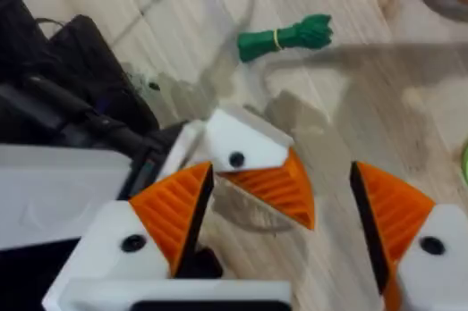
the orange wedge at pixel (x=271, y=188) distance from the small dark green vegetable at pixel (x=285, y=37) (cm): 18
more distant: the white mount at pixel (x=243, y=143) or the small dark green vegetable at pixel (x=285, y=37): small dark green vegetable
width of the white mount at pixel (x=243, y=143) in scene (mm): 50
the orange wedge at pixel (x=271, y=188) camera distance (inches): 8
